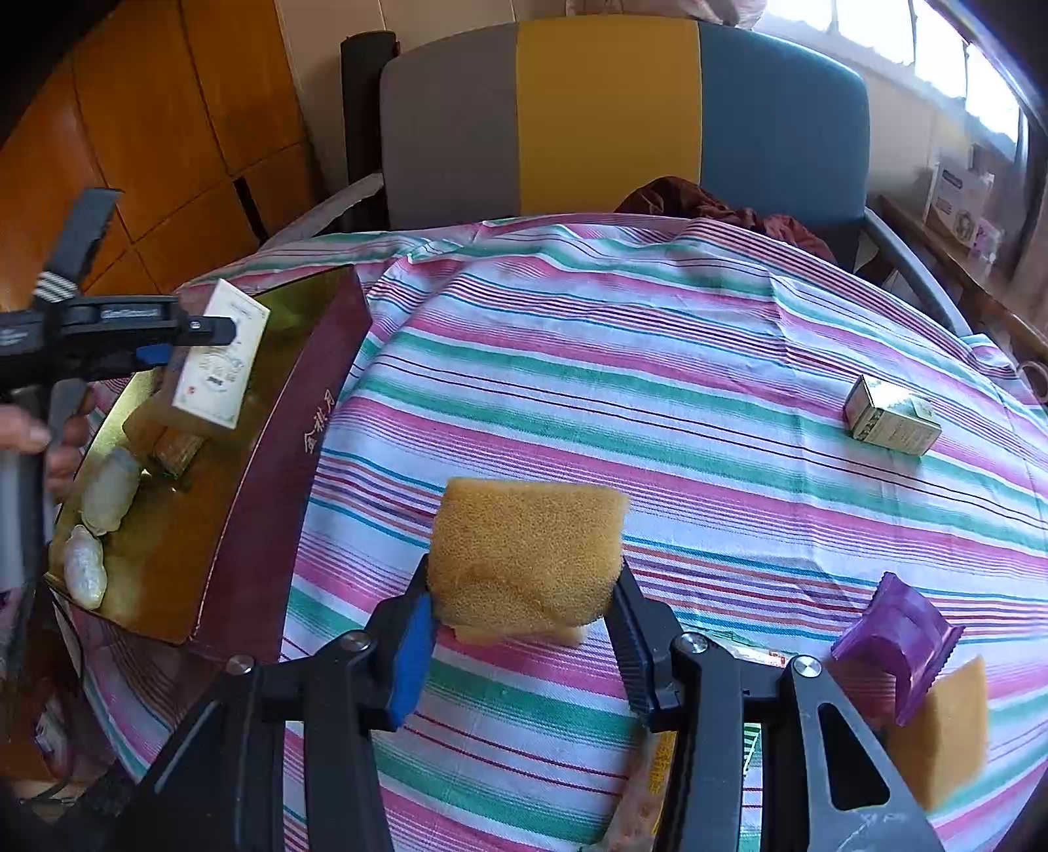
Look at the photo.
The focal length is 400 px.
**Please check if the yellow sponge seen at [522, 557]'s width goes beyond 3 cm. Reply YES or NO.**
YES

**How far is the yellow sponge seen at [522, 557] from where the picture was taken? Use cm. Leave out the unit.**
10.1

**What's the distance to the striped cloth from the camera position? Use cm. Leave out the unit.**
23.2

